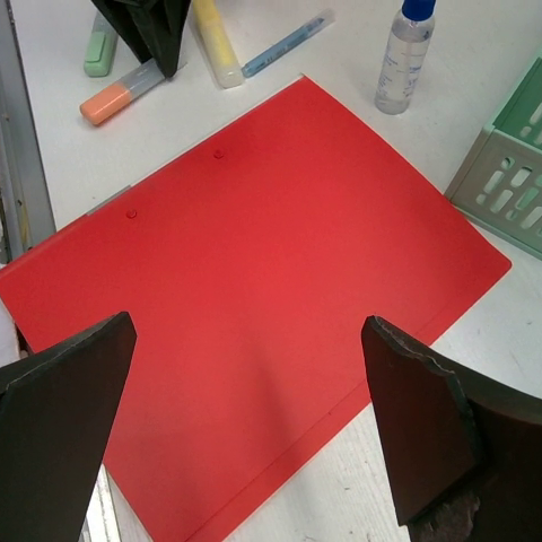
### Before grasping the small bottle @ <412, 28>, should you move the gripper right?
yes

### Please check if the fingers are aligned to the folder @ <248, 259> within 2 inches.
no

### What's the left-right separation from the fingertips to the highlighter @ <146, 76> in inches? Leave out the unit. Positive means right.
-4.3

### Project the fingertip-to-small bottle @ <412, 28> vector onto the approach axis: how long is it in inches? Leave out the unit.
10.6

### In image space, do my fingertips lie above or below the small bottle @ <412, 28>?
below

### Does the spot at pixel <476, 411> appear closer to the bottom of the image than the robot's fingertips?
yes

